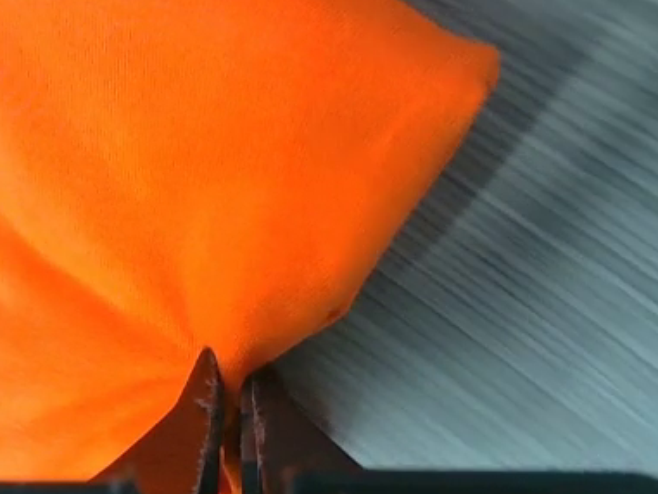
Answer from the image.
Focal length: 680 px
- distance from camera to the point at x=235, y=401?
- 4.7 in
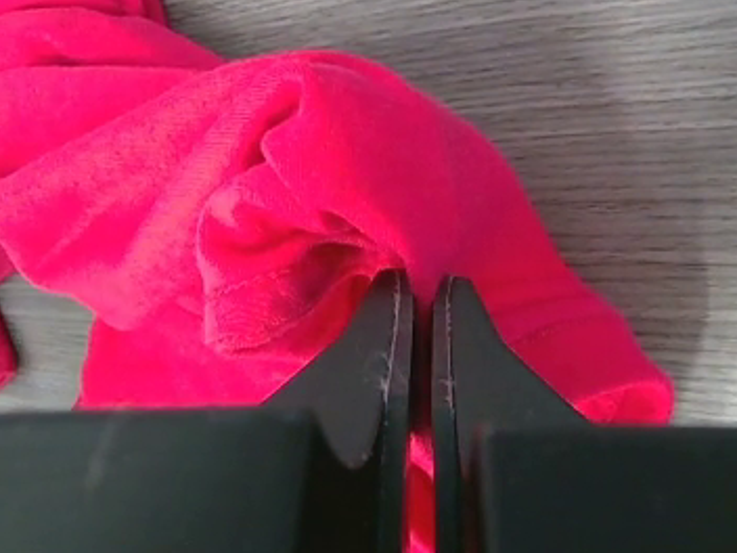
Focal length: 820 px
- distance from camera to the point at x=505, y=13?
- 7.8 in
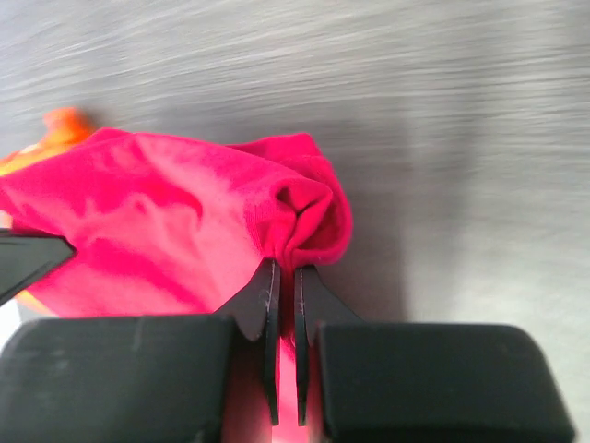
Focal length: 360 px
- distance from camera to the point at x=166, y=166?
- 6.8 in
